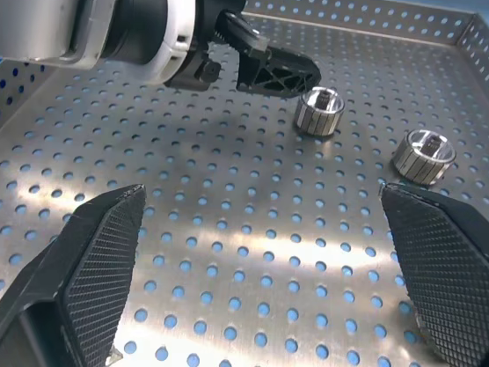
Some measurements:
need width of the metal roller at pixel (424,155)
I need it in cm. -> The real-world width of the metal roller at pixel (424,155) is close to 3.5cm.
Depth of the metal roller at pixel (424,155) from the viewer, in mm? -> Along the camera's viewing axis, the metal roller at pixel (424,155) is 248mm out.
